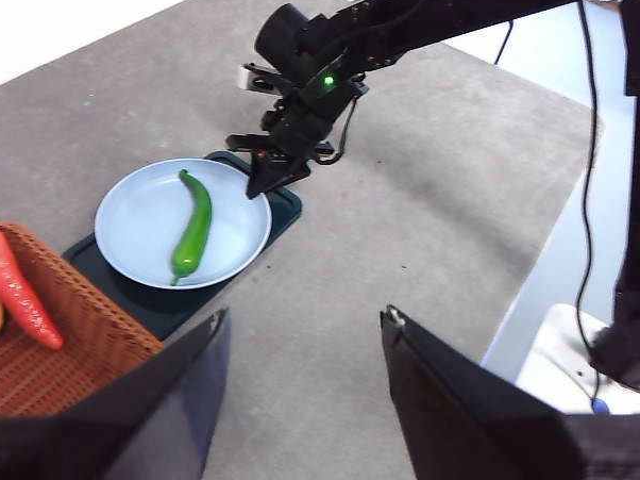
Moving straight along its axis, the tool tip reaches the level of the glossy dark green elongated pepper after 39.0 centimeters.
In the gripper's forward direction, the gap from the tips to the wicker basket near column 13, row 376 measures 26.5 centimeters.
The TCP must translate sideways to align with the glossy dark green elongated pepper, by 13.7 centimeters left.
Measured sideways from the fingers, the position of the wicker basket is 27.8 centimeters left.
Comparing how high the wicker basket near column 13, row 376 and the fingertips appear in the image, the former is lower.
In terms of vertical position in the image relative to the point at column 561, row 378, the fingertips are further up.
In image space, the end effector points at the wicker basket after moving down.
